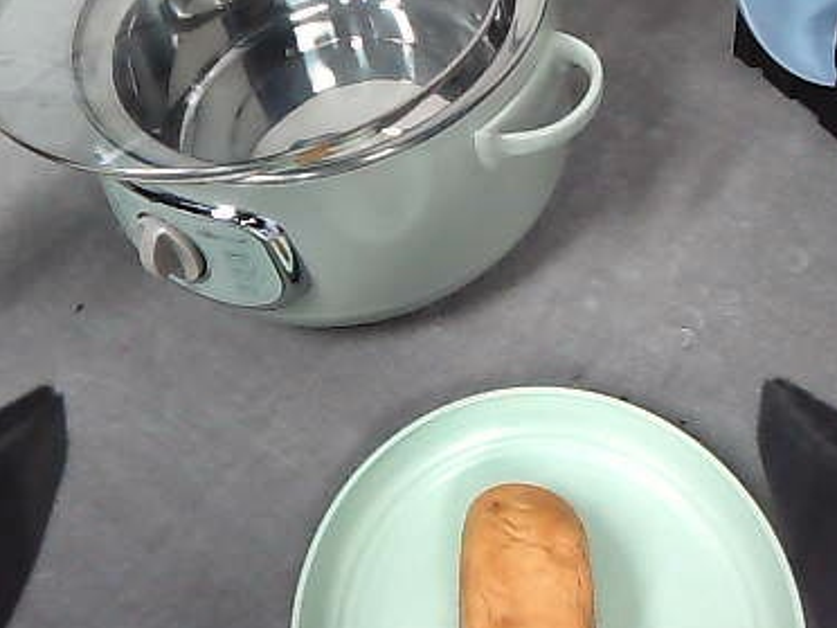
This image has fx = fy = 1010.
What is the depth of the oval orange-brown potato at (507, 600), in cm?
38.0
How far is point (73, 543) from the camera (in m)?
0.479
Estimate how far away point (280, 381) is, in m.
0.516
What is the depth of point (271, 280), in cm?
46.0
